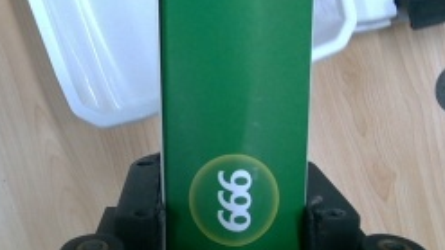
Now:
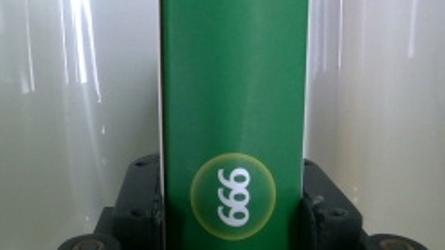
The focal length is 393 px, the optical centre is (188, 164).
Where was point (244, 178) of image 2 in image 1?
moved
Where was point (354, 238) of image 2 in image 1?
on the gripper
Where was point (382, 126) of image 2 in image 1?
hidden
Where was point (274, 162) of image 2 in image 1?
moved
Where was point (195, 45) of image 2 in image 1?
moved
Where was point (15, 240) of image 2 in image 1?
[79, 138]
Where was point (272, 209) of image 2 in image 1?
moved
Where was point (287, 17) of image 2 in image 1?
moved
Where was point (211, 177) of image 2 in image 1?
moved
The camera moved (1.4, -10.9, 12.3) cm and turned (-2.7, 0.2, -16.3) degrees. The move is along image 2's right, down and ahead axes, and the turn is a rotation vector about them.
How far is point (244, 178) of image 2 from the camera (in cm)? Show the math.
In image 1: it moved, so can't triangulate
Depth: about 7.9 cm
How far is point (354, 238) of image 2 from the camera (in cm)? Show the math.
In image 1: it moves with the camera, so can't triangulate
Depth: about 7.7 cm
